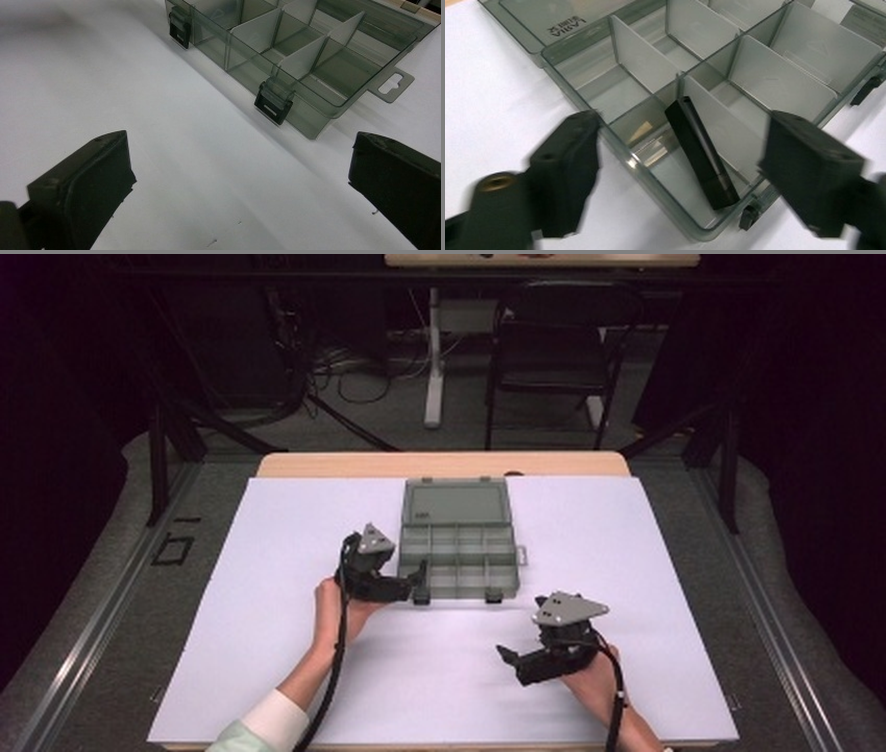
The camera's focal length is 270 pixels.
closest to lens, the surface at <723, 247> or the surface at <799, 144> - The surface at <799, 144>.
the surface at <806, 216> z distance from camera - 3 in.
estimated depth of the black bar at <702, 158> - 6 in.
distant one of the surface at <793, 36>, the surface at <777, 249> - The surface at <793, 36>.
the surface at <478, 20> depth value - 9 in.
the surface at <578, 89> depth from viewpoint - 7 in.
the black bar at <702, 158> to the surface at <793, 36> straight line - 5 in.
